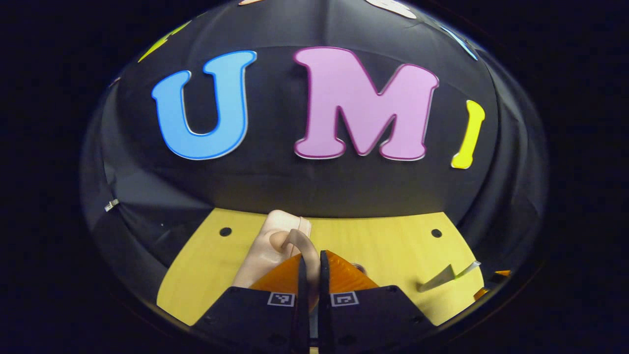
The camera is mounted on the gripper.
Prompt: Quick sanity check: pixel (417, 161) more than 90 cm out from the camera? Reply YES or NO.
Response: NO.

